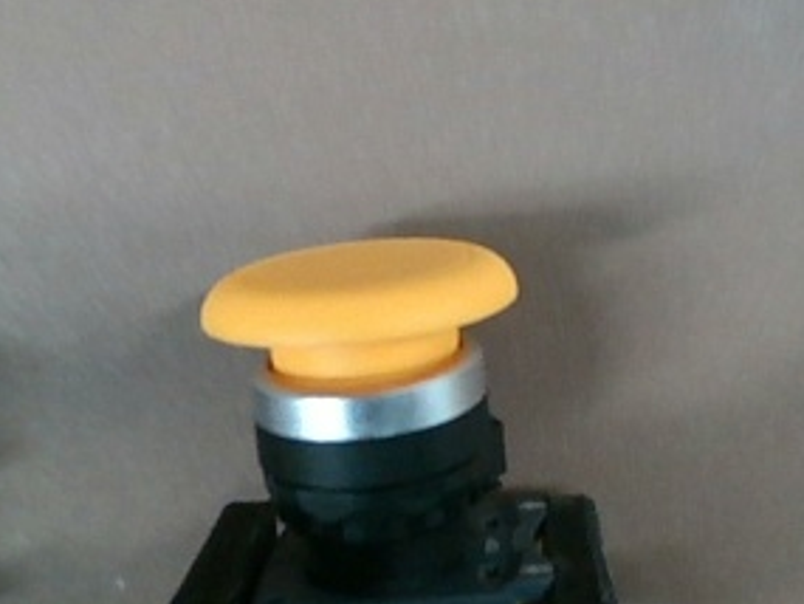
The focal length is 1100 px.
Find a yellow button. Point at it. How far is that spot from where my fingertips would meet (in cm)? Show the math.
Where the fingertips would meet: at (405, 557), depth ≈ 16.4 cm
Yellow button: at (354, 317), depth ≈ 12.9 cm
Forward = object depth − fingertip depth = 12.9 − 16.4 = -3.5 cm
Right of the fingertips ≈ -0.4 cm
Down from the fingertips ≈ -4.1 cm
Straight-line distance = √(forward² + right² + down²) = √((-3.5)² + (-0.4)² + (-4.1)²) = 5.4 cm
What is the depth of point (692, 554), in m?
0.163
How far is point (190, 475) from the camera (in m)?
0.168
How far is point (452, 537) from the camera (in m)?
0.133
